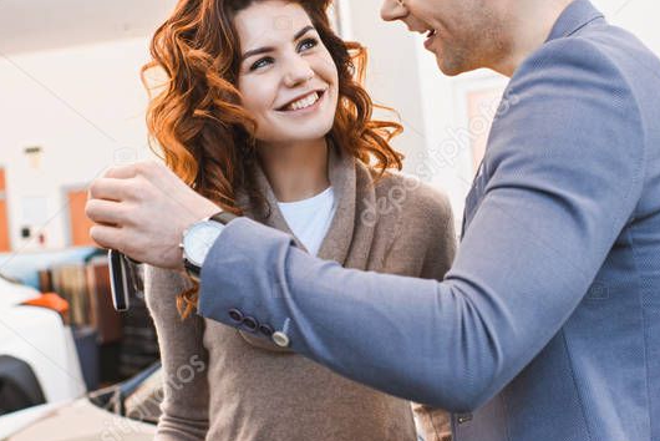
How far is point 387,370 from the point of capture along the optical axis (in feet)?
2.83

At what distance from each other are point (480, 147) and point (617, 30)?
11.8 ft

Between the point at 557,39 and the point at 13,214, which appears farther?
the point at 13,214

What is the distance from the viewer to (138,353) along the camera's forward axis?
22.7 ft

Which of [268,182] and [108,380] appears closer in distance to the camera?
[268,182]

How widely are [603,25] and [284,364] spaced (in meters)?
0.62

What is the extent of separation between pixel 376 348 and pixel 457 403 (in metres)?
0.08

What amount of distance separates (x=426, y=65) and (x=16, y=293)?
1942 mm

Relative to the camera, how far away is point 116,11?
11272mm

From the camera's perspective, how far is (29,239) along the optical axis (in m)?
13.7

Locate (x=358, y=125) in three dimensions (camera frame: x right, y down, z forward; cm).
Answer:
(4, -14, 156)

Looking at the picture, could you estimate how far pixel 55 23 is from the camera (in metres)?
11.5

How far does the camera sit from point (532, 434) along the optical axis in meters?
0.98

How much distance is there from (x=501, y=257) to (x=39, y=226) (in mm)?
13270

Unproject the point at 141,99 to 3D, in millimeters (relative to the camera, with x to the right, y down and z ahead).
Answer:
(-2305, -1485, 13235)

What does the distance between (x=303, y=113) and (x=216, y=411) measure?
0.42 metres

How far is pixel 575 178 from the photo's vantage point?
892 millimetres

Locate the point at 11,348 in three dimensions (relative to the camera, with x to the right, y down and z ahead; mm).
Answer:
(-1263, 508, 4314)

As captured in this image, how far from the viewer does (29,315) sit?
4.41 meters

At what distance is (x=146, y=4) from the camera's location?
11.0 metres

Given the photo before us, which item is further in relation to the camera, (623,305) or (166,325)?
(166,325)

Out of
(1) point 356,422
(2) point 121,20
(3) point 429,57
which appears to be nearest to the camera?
(1) point 356,422

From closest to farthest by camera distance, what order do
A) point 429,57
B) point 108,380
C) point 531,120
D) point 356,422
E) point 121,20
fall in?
1. point 531,120
2. point 356,422
3. point 429,57
4. point 108,380
5. point 121,20
